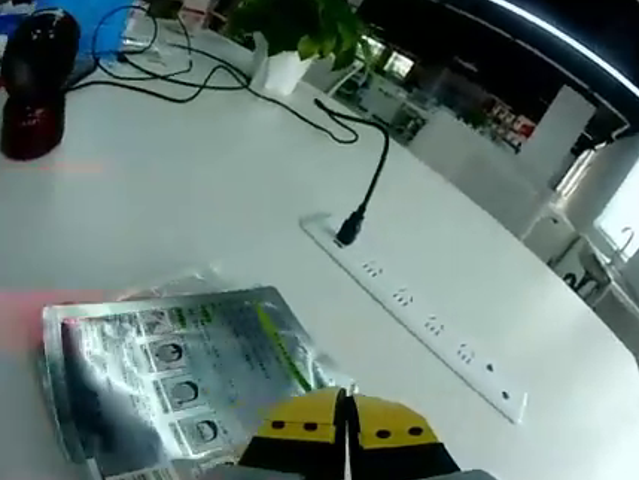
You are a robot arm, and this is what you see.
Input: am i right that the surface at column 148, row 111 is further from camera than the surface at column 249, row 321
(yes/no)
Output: Yes.
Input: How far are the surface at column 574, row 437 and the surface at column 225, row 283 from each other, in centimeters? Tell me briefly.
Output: About 37.9 centimeters apart.
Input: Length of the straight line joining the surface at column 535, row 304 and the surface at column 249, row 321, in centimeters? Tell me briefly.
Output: roughly 45.8 centimeters
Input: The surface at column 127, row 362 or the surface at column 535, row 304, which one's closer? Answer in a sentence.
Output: The surface at column 127, row 362 is nearer.
